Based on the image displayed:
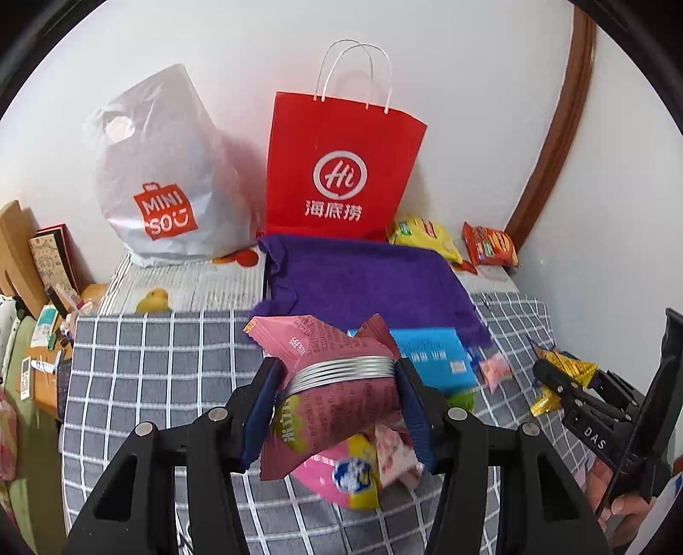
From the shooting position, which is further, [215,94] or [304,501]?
[215,94]

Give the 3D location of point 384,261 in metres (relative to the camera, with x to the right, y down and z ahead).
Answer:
(0.090, -0.066, 0.491)

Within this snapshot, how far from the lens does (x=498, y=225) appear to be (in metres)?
0.665

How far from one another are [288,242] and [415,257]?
24.7cm

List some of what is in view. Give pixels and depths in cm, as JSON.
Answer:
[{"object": "pink packet", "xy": [341, 384], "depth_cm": 9.2}, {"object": "white plastic bag", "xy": [157, 179], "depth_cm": 26.7}, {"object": "red paper bag", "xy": [341, 170], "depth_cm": 37.5}]

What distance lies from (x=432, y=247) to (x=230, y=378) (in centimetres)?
45.4

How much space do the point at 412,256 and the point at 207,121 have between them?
0.431 metres

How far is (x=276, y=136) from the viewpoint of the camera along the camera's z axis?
0.317 meters

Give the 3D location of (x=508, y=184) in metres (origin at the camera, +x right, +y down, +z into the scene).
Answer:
(0.472, -0.311, 0.564)

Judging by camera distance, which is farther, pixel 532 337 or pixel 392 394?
pixel 532 337

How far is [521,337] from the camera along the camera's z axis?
430 mm

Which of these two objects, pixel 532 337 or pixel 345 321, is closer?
pixel 345 321

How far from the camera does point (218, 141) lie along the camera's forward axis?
1.012 feet

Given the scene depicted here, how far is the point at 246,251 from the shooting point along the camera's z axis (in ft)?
1.474

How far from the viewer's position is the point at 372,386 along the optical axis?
95mm

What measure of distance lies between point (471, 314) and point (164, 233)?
1.665 feet

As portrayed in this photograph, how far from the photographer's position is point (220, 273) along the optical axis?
1.304ft

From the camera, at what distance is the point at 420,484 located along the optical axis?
227 mm
